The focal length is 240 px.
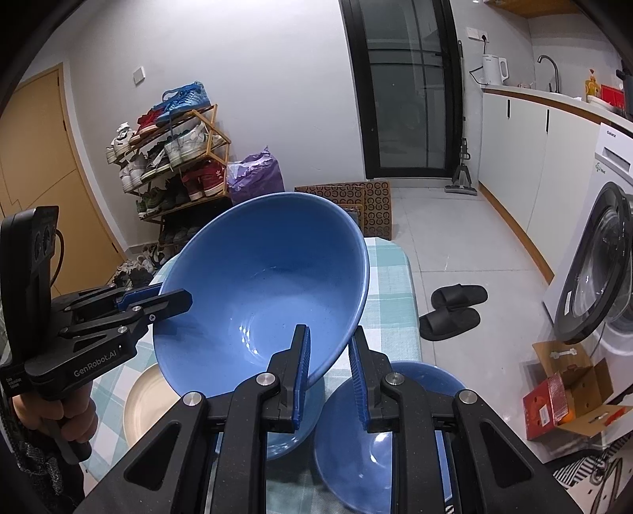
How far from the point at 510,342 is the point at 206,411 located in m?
1.02

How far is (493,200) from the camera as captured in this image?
4.629ft

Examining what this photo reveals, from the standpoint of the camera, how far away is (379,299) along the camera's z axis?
16.84 inches

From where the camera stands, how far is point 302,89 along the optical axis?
87.0 cm

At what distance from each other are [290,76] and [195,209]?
0.91 metres

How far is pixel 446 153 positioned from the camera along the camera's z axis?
5.125 ft

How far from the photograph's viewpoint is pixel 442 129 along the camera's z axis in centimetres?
143.4

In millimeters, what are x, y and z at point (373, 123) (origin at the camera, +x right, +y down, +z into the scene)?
(332, -1084, 1494)

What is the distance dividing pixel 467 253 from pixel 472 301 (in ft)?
1.20

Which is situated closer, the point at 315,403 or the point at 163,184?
the point at 315,403

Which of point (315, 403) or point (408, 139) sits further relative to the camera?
point (408, 139)

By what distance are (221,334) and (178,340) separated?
0.04m

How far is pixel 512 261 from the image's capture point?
1028 millimetres

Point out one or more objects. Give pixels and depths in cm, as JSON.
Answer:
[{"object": "bowl", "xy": [260, 292], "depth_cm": 22.6}, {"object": "beige plate", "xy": [146, 407], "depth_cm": 28.5}]

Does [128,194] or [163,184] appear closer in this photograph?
[163,184]

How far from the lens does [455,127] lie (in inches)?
53.95

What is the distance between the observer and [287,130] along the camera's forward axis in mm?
1021

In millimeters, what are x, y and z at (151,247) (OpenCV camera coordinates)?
(-1292, -194, 1433)
